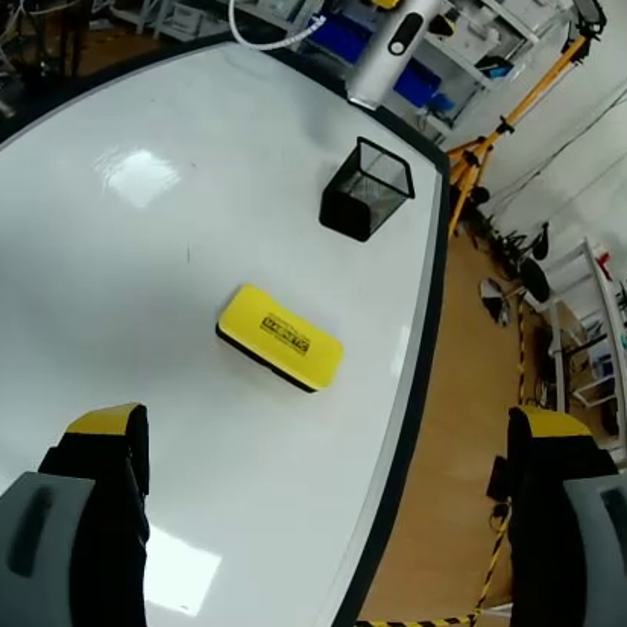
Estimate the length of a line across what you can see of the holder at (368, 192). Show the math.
True span ≈ 12.2 cm
Edges: (342, 233), (394, 154)
Apparent span = √((394 − 342)² + (233 − 154)²) = 95 px
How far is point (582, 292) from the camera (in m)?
2.590
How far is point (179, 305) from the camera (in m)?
0.261
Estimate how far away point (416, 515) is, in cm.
99.2
